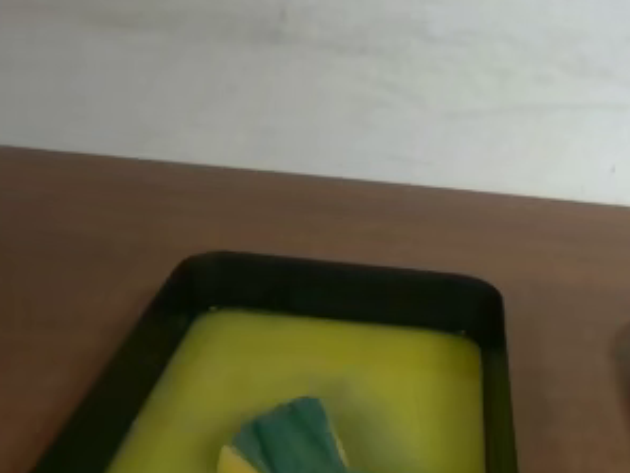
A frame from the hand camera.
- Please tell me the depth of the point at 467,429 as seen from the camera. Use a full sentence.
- Along the camera's viewing axis, the point at 467,429 is 341 millimeters out.
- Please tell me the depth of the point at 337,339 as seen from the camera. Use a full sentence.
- Along the camera's viewing axis, the point at 337,339 is 408 millimeters out.
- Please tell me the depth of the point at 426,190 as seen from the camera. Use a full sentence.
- Along the camera's viewing axis, the point at 426,190 is 619 millimeters out.
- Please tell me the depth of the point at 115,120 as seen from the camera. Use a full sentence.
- Along the camera's viewing axis, the point at 115,120 is 659 millimeters out.
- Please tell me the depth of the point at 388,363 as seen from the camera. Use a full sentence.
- Along the camera's viewing axis, the point at 388,363 is 389 millimeters out.
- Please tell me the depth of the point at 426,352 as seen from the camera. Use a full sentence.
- Along the camera's viewing axis, the point at 426,352 is 397 millimeters out.
